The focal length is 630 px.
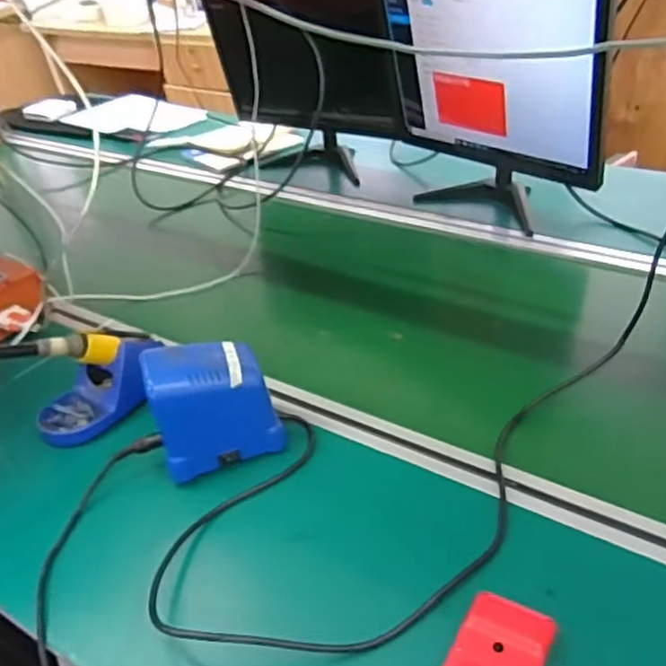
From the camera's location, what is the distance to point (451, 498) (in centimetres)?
55.1

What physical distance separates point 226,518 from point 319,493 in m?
0.087

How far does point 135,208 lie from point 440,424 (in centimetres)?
67.7

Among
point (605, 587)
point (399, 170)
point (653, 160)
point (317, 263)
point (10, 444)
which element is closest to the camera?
point (605, 587)

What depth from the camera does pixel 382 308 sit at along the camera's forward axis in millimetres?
1121

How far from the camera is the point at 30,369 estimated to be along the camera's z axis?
79.2 cm

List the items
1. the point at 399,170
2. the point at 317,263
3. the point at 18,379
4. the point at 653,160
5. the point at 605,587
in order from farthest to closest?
the point at 653,160 → the point at 399,170 → the point at 317,263 → the point at 18,379 → the point at 605,587

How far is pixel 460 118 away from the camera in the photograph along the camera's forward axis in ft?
3.230

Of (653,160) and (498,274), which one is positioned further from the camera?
(653,160)

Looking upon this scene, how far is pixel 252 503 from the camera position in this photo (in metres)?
0.570

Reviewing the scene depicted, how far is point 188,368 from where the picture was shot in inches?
22.75

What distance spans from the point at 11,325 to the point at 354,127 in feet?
2.194

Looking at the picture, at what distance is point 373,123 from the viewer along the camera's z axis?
3.783 ft

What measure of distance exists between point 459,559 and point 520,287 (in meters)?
0.614

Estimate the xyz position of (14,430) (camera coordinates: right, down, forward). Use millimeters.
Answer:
(-344, 110, 709)

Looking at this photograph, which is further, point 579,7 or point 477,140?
point 477,140

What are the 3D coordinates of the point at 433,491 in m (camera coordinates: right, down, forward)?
(0.095, 0.147, 0.562)

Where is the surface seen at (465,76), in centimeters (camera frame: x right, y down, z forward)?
(19.6, -36.5, 93.9)

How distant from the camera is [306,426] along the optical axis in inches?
25.37

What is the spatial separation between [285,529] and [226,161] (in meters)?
0.941

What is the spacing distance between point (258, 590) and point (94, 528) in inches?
7.12

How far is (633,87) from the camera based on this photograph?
2091 millimetres

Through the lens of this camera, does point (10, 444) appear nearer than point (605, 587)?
No
